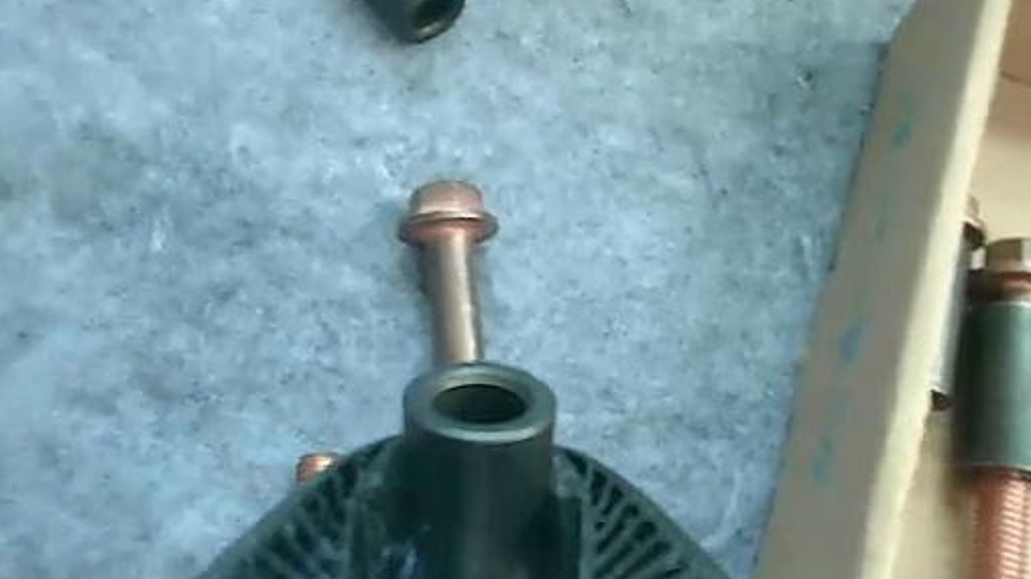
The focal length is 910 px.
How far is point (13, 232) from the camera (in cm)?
18.8
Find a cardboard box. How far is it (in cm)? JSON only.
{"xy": [1013, 102], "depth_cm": 21.9}
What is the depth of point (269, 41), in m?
0.208
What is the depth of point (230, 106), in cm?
20.2
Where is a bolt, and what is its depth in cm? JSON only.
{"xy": [448, 222], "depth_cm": 18.2}
